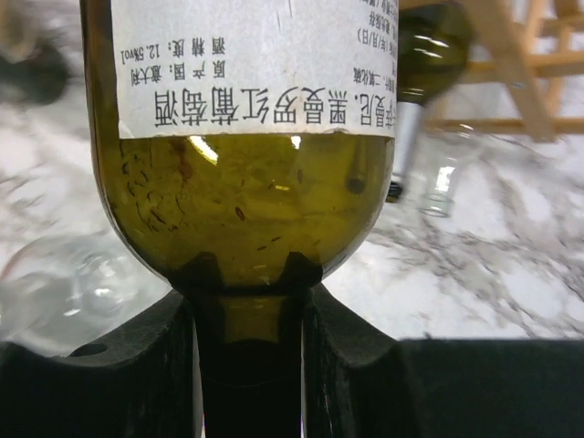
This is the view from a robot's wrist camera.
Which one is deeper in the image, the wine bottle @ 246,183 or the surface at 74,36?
the surface at 74,36
